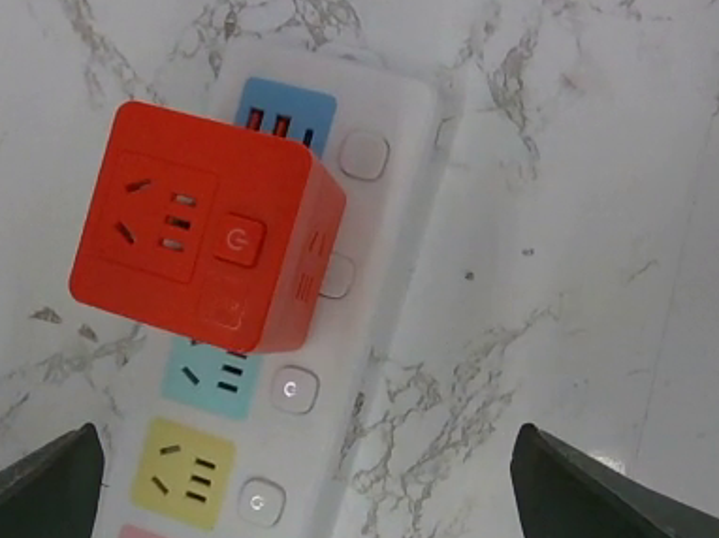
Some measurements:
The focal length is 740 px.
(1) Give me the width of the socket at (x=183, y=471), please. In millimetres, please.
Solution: 32 millimetres.
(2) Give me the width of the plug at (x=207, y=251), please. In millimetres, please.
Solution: 76 millimetres.
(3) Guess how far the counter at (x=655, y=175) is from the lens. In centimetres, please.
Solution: 26 centimetres.
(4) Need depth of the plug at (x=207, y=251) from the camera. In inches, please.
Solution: 8 inches.
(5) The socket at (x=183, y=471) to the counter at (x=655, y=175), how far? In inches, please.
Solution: 8 inches.
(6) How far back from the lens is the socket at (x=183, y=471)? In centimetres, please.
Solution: 27 centimetres.
